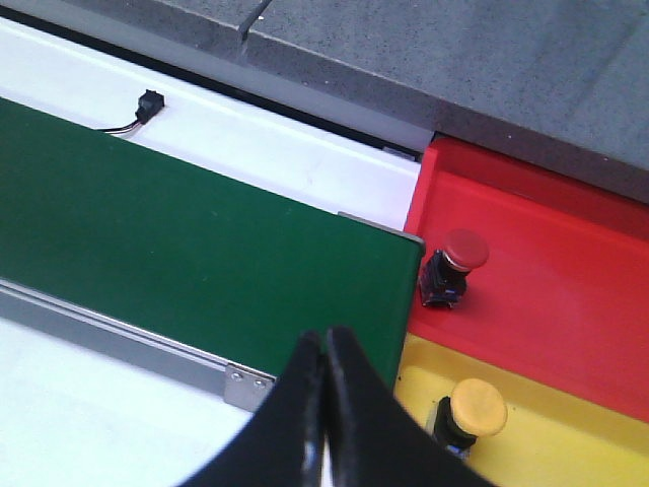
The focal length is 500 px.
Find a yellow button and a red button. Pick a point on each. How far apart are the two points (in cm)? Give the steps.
Yellow button: at (479, 408), depth ≈ 33.0 cm
Red button: at (464, 248), depth ≈ 40.7 cm
Offset across the image ≈ 10.4 cm
Depth offset = 40.7 − 33.0 = 7.7 cm
Distance = √(offset across the image² + depth offset²) = √(10.4² + 7.7²) = 12.9 cm
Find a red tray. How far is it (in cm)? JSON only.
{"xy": [553, 309], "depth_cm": 48.3}
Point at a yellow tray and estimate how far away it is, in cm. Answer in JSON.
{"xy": [558, 440], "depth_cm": 40.4}
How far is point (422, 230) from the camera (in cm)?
50.9
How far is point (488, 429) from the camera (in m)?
0.32
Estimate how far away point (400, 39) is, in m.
0.56
